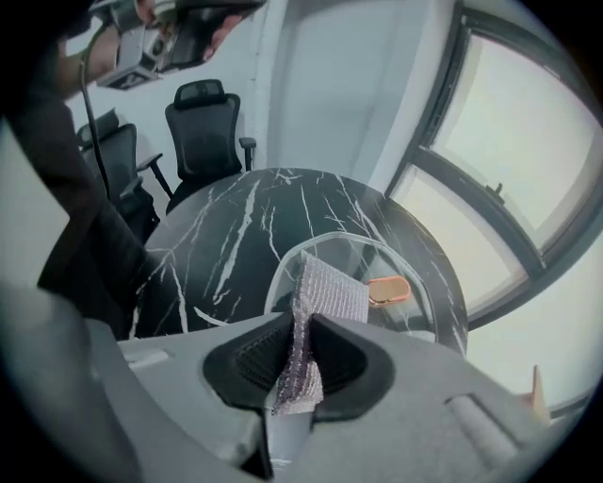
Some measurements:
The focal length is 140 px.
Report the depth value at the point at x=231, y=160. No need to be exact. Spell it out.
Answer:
Nine hundred sixteen millimetres.
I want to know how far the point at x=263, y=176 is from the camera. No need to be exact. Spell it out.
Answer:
Four hundred fifty-two millimetres.
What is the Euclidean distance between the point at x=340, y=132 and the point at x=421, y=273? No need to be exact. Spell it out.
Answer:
Six hundred twenty-eight millimetres.
